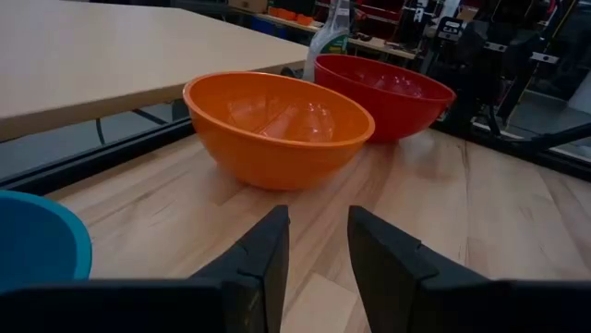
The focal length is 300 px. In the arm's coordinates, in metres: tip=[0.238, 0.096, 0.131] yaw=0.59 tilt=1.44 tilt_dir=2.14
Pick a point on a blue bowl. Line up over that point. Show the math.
Blue bowl: at (46, 246)
Where the gripper would land: below the picture
Gap right in the picture ~ -0.155 m
Gap up in the picture ~ 0.056 m
Picture right, in the arm's axes = (cos(yaw), sin(yaw)) = (cos(0.59), sin(0.59)) = (0.831, 0.556)
Picture up, in the arm's axes = (-sin(yaw), cos(yaw)) = (-0.556, 0.831)
Move = gap right * picture right + gap up * picture up = -0.155 * (0.831, 0.556) + 0.056 * (-0.556, 0.831) = (-0.160, -0.040) m
New position = tip + move = (0.238, 0.096) + (-0.160, -0.040) = (0.078, 0.056) m
Distance to move = sqrt((-0.160)**2 + (-0.040)**2) = 0.165 m
Lined up already (within 0.02 m)? 0.165 >= 0.02, so no
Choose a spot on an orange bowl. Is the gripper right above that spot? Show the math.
Orange bowl: at (282, 129)
Where the gripper would land: below the picture
Gap right in the picture ~ -0.018 m
Gap up in the picture ~ 0.313 m
Picture right, in the arm's axes = (cos(yaw), sin(yaw)) = (cos(0.59), sin(0.59)) = (0.831, 0.556)
Picture up, in the arm's axes = (-sin(yaw), cos(yaw)) = (-0.556, 0.831)
Move = gap right * picture right + gap up * picture up = -0.018 * (0.831, 0.556) + 0.313 * (-0.556, 0.831) = (-0.189, 0.250) m
New position = tip + move = (0.238, 0.096) + (-0.189, 0.250) = (0.049, 0.346) m
Distance to move = sqrt((-0.189)**2 + 0.250**2) = 0.313 m
Lined up (within 0.02 m)? 0.313 >= 0.02, so no
